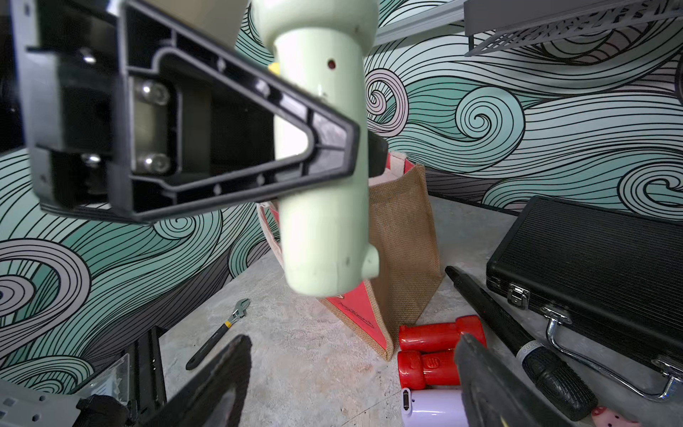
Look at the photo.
In the left-right direction, the black case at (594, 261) is displaced from the claw by 348 millimeters to the right.
In the pointing direction, the distance still to close between the jaws and the black case is 214 millimeters.
